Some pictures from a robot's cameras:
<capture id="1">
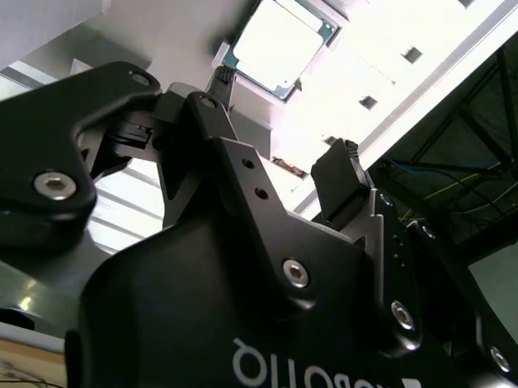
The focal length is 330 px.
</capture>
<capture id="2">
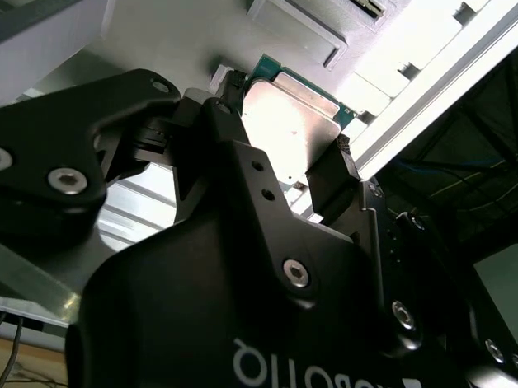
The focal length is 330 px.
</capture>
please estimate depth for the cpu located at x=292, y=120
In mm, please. 140
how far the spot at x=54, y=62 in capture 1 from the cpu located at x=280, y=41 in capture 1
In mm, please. 151
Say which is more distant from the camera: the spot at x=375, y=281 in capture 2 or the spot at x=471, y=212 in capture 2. spot at x=471, y=212 in capture 2
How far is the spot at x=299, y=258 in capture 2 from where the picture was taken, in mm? 73
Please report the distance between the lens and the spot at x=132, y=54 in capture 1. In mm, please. 208
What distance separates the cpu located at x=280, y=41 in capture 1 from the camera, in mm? 188
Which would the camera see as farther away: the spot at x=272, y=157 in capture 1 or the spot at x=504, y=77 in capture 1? spot at x=504, y=77 in capture 1
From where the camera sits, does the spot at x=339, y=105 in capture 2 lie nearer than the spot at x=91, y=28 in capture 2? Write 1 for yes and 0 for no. 1
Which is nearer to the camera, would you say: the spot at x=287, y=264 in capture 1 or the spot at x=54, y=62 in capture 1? spot at x=287, y=264 in capture 1
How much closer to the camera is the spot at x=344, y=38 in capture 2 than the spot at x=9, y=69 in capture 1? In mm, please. 34
